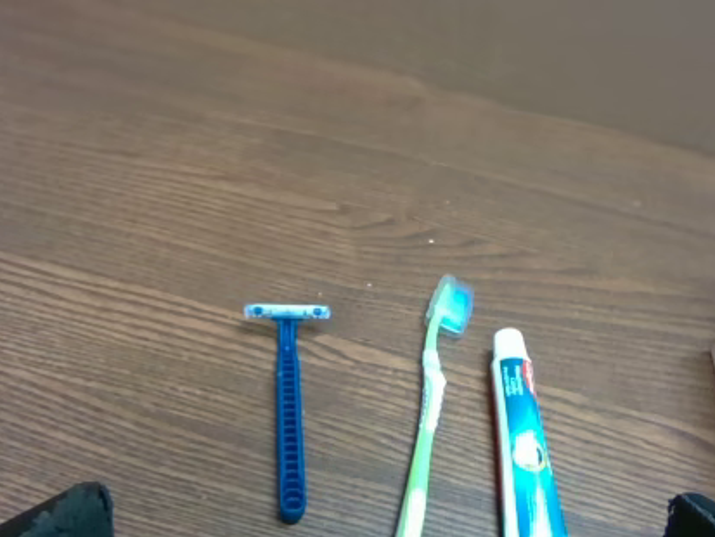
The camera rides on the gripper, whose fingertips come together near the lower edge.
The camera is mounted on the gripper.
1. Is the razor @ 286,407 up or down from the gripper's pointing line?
Down
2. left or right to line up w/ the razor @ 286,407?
Left
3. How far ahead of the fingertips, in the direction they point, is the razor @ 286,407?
0.145 metres
